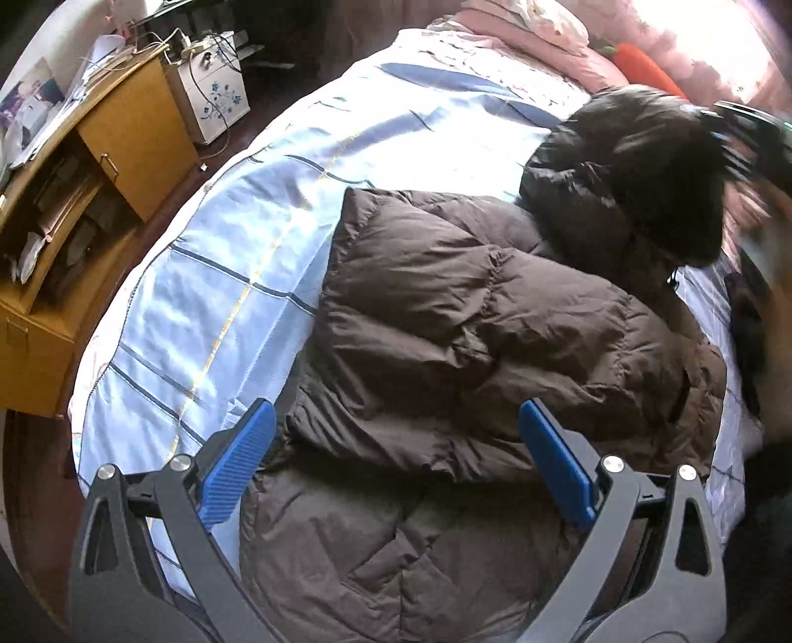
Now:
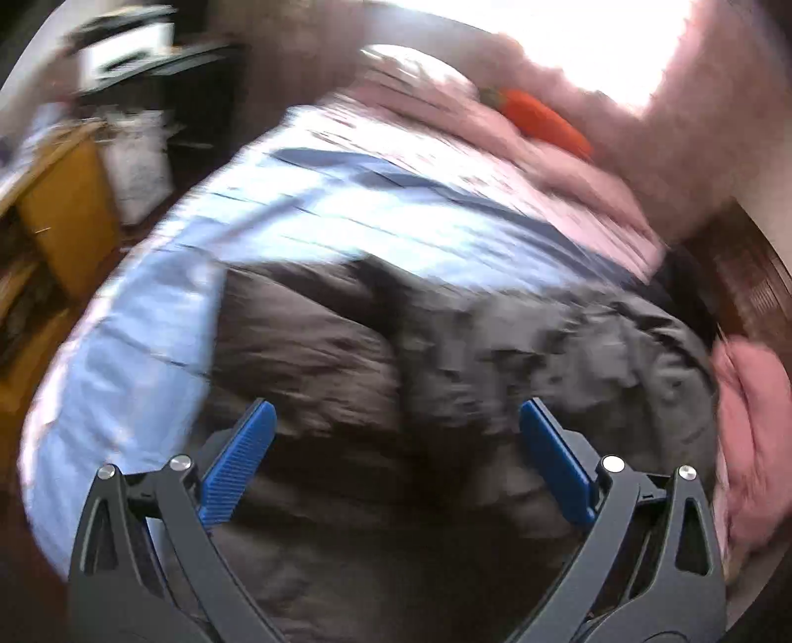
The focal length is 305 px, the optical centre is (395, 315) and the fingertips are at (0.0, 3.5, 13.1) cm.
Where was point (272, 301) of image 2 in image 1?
[413, 231]
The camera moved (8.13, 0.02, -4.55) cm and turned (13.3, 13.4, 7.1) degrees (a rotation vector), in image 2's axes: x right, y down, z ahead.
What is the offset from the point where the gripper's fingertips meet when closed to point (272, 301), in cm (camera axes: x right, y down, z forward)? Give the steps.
In image 1: (413, 231)
Lens distortion: too large to triangulate
Estimated depth ≈ 27.1 cm
Right of the camera ≈ -11.6 cm
Down from the camera ≈ -1.3 cm
From the fingertips = (right, down, depth) − fingertips = (-11.6, -1.3, 27.1) − (0.0, 3.5, 13.1) = (-11.6, -4.8, 14.0) cm
Would closing now pinch that exact spot? no
